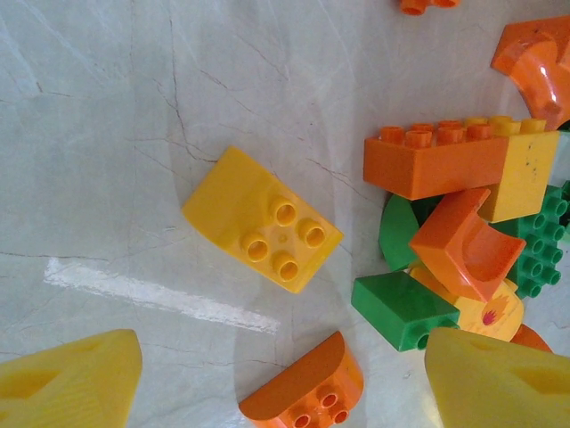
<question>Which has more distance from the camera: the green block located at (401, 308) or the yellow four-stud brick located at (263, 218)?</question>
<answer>the green block</answer>
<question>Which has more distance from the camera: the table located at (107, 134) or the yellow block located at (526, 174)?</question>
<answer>the yellow block</answer>
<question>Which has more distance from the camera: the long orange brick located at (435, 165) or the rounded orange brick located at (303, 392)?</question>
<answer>the rounded orange brick</answer>
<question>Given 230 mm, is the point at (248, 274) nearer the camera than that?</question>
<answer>yep</answer>
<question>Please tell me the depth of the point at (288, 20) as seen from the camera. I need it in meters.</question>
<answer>0.124 m</answer>
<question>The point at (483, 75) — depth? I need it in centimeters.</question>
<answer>16.4 cm</answer>
